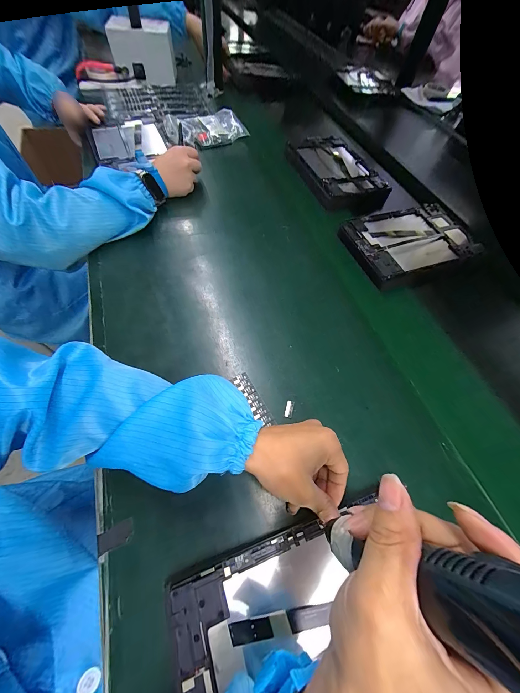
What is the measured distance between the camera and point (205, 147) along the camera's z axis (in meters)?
0.575

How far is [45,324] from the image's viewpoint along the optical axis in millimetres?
601

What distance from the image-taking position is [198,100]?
30.93 inches

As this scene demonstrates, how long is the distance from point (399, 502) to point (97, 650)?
0.356 metres

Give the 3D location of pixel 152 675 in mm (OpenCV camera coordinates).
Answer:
(-83, 256, 190)

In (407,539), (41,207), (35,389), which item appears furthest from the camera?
(41,207)

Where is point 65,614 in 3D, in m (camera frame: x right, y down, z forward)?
(-0.192, 0.264, 0.240)

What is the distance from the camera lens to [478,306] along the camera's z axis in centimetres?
98.9

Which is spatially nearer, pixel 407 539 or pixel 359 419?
pixel 407 539

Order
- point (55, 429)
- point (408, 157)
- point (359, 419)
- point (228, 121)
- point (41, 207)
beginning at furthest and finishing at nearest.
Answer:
point (408, 157), point (228, 121), point (41, 207), point (359, 419), point (55, 429)

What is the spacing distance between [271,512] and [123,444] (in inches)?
6.35

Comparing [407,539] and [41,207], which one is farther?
[41,207]

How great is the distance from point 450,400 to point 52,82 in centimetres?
103.8

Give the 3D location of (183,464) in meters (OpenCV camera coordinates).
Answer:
(-0.062, 0.096, 0.197)

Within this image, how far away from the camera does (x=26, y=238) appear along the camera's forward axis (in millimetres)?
341

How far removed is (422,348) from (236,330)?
282 millimetres

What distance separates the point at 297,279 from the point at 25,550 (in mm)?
432

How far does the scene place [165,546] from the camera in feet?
0.774

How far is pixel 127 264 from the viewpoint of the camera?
0.392 m

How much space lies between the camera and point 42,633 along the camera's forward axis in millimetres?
232

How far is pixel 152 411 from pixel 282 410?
0.149 m

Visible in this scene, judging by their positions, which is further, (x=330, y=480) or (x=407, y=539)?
(x=330, y=480)

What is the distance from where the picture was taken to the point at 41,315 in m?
0.585
